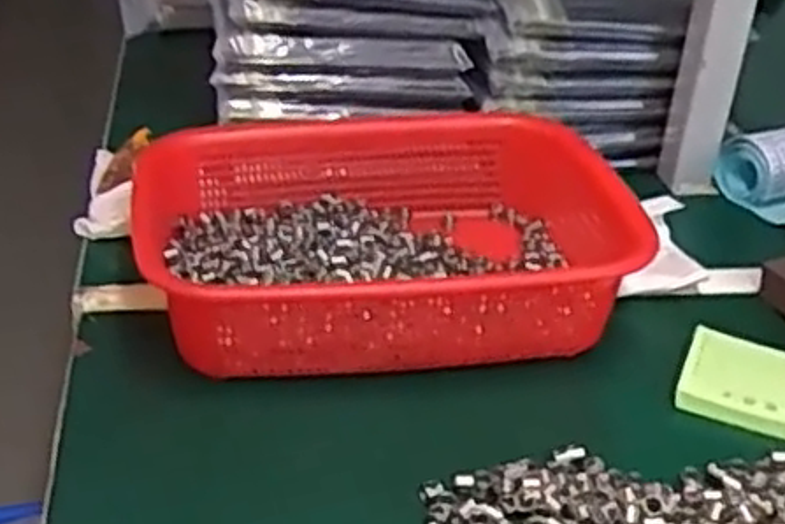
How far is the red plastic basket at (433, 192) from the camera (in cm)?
63.3
